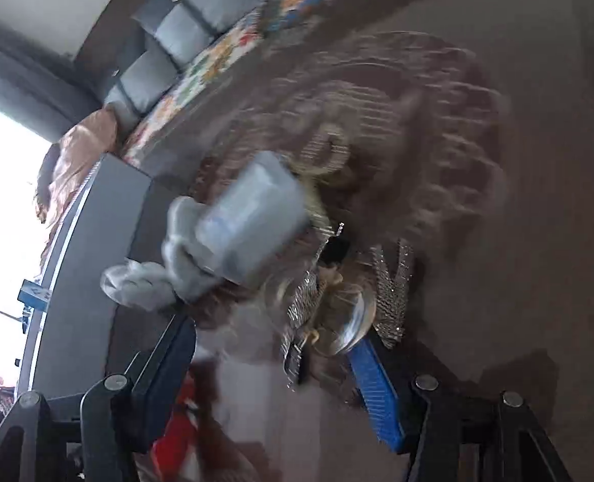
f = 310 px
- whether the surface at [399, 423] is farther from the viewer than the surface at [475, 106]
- No
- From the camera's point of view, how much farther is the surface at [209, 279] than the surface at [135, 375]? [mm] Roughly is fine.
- Approx. 158 mm
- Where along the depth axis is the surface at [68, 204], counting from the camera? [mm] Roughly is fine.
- Approx. 1118 mm
